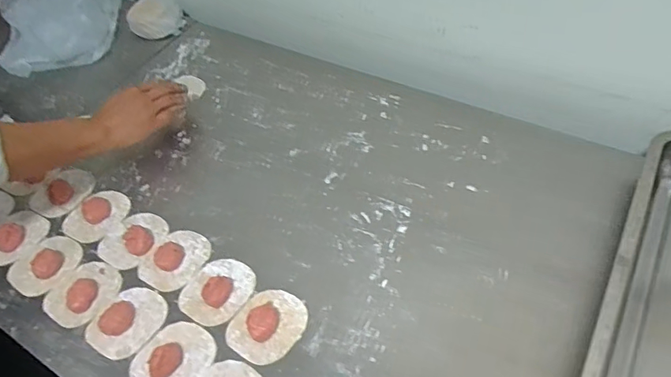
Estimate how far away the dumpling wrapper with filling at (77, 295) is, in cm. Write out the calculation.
Edge pixels: (111, 266), (55, 322)
Actual size: about 9.8 cm
Size in pixels = sqrt((111 - 55)^2 + (322 - 266)^2) = 79 px
Focal length: about 480 px
Depth = focal length * actual size / size in pixels = 480 * 9.8 / 79 = 59.5 cm
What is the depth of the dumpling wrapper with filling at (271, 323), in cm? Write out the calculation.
Edge pixels: (296, 296), (242, 357)
Actual size: about 9.2 cm
Size in pixels = sqrt((296 - 242)^2 + (357 - 296)^2) = 81 px
Depth = focal length * actual size / size in pixels = 480 * 9.2 / 81 = 54.5 cm
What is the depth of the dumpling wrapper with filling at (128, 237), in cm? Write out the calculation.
Edge pixels: (155, 214), (108, 264)
Actual size: about 9.1 cm
Size in pixels = sqrt((155 - 108)^2 + (264 - 214)^2) = 69 px
Depth = focal length * actual size / size in pixels = 480 * 9.1 / 69 = 63.3 cm
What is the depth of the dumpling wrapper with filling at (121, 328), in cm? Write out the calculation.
Edge pixels: (156, 291), (99, 353)
Actual size: about 9.9 cm
Size in pixels = sqrt((156 - 99)^2 + (353 - 291)^2) = 84 px
Depth = focal length * actual size / size in pixels = 480 * 9.9 / 84 = 56.6 cm
